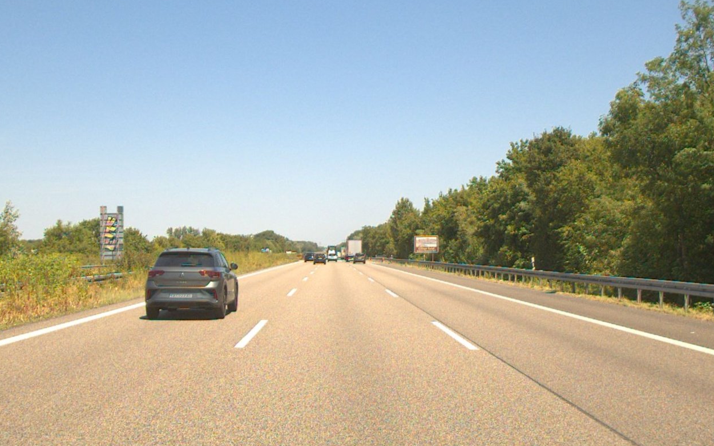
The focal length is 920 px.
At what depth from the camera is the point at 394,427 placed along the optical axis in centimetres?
799

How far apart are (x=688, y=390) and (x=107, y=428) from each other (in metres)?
6.24

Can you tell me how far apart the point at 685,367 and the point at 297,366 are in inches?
206

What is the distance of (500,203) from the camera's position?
6812cm

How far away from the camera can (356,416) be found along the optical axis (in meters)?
8.50

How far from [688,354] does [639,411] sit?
222 inches

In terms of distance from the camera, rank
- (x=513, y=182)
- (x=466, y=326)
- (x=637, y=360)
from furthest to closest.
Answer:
(x=513, y=182), (x=466, y=326), (x=637, y=360)

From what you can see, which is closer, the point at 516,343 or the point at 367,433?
the point at 367,433

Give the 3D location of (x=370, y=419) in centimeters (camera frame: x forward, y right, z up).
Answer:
(833, 12, -170)

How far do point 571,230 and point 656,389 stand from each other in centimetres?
4270

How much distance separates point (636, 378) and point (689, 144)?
23828mm

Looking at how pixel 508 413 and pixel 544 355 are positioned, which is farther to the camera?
pixel 544 355

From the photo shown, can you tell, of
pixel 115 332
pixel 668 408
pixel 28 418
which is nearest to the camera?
pixel 28 418

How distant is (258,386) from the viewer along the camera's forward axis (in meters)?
10.4

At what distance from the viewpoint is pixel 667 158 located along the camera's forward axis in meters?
35.6

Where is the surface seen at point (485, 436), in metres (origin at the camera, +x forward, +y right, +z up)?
(7.61, 1.07, -1.69)

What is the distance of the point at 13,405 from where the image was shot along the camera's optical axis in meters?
9.04

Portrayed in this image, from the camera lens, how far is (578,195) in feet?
175

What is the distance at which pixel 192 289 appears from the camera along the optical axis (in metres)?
18.3

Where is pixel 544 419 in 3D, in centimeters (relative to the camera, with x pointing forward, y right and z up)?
(856, 174, -175)

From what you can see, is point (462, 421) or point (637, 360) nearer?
point (462, 421)

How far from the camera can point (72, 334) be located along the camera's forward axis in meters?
16.8

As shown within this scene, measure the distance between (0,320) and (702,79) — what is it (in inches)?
931
